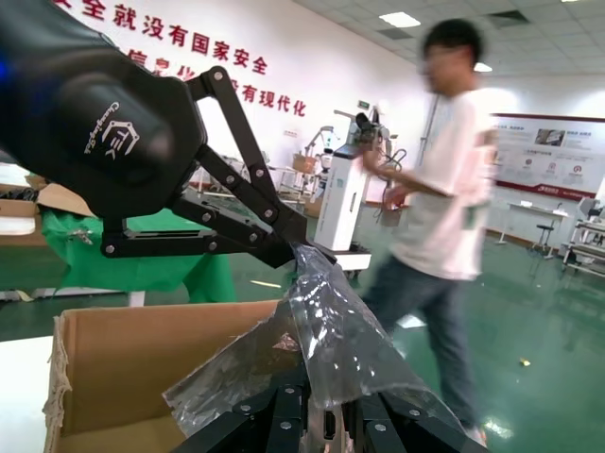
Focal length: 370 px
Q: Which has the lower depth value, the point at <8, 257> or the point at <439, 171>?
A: The point at <439, 171>.
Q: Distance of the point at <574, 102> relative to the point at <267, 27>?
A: Around 4.89 metres.
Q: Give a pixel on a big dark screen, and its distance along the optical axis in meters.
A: Big dark screen not found.
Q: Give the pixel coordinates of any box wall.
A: <143, 369>
